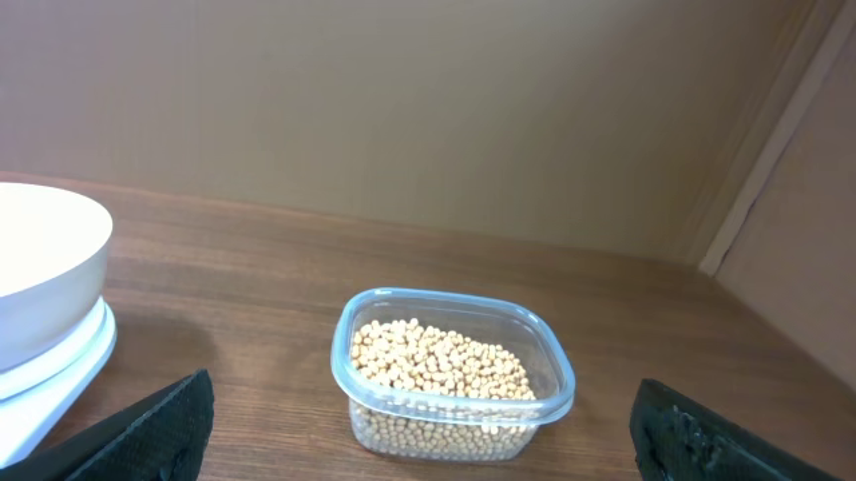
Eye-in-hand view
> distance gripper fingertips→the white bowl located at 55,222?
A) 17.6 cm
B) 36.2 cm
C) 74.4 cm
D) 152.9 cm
B)
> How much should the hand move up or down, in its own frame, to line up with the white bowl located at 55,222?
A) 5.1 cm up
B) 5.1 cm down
B)
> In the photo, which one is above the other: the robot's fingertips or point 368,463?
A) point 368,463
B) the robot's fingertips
B)
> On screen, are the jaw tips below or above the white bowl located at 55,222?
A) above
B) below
B)
